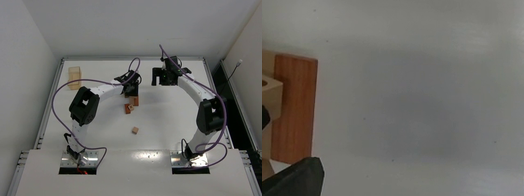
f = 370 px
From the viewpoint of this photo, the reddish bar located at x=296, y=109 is 11.8 inches away.
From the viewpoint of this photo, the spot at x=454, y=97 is 10.9 inches away.
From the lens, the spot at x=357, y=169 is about 12.2 inches away.
